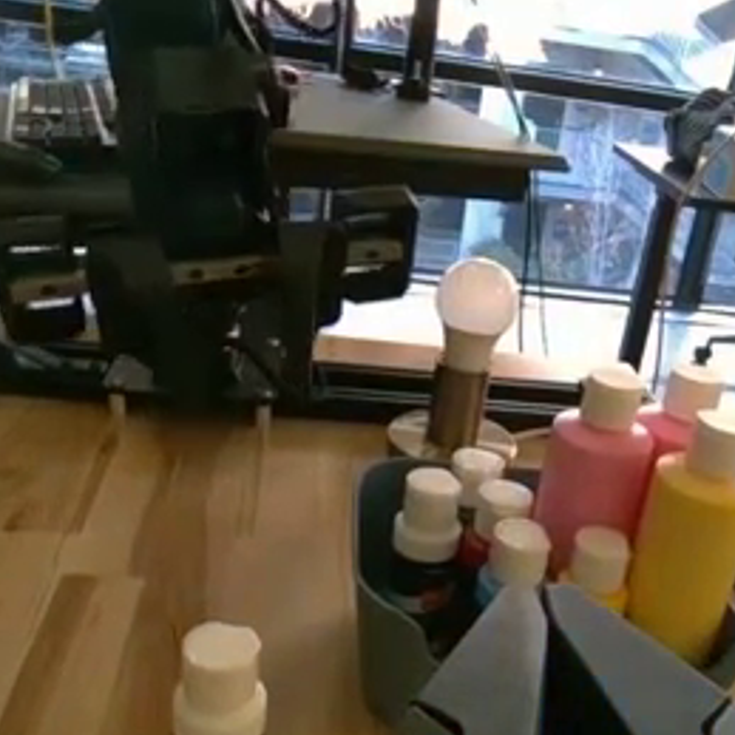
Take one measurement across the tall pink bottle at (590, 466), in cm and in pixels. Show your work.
Physical span ≈ 4.7 cm
Edges: (547, 457), (644, 479)
Span in pixels = √((644 − 547)² + (479 − 457)²) = 99 px
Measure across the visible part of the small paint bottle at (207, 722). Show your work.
Physical span ≈ 3.2 cm
Edges: (174, 722), (265, 722)
Span in pixels = 265 − 174 = 91 px
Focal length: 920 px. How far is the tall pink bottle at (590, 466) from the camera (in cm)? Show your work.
Distance from the camera = focal length × physical span / span in pixels = 920 × 4.7 / 99 = 43.7 cm
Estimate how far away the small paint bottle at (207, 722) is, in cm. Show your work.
Distance from the camera = focal length × physical span / span in pixels = 920 × 3.2 / 91 = 32.4 cm
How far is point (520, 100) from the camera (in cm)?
341.1
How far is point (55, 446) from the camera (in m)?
0.628
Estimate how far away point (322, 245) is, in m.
0.392
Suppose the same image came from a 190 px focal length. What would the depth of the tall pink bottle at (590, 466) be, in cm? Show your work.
Distance from the camera = focal length × physical span / span in pixels = 190 × 4.7 / 99 = 9.0 cm
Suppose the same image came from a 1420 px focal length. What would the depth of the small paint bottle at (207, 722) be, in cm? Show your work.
Distance from the camera = focal length × physical span / span in pixels = 1420 × 3.2 / 91 = 49.9 cm
